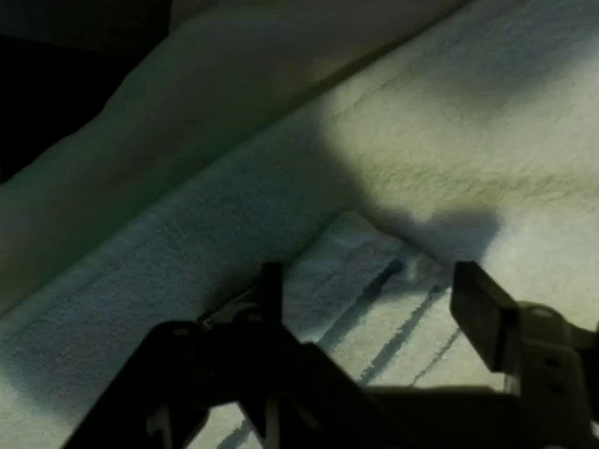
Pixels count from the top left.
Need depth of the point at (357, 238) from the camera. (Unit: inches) 7.0
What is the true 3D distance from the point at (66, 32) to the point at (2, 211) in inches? 2.7
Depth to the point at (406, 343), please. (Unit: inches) 7.8
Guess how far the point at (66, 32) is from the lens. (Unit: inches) 6.3
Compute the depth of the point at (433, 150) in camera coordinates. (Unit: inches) 6.8
